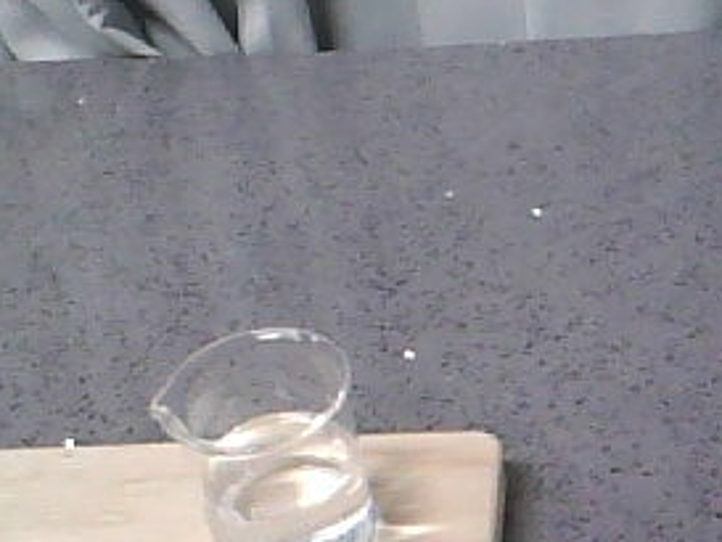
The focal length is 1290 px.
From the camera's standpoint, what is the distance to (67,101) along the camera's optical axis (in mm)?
690

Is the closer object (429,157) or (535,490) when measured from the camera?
(535,490)

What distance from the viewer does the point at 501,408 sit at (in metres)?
0.435

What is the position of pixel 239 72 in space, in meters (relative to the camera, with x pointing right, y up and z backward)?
(-0.062, 0.102, -0.690)

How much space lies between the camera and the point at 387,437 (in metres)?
0.406

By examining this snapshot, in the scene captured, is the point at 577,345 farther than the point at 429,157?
No

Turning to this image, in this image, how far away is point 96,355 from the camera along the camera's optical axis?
502mm

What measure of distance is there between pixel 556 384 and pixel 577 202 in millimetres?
120

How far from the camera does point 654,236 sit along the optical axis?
50.5 cm

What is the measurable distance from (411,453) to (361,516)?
4.8cm

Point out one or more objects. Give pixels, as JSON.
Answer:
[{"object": "beaker", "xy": [284, 487]}]

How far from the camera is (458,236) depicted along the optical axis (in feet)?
1.736

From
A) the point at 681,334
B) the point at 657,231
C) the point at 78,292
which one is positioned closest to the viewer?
the point at 681,334

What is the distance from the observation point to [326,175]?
0.588m

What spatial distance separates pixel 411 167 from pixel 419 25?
0.155 meters

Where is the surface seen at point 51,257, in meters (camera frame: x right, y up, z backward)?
(-0.128, 0.005, -0.567)

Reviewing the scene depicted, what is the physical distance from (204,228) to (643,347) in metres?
0.208

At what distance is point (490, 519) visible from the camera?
0.369 meters
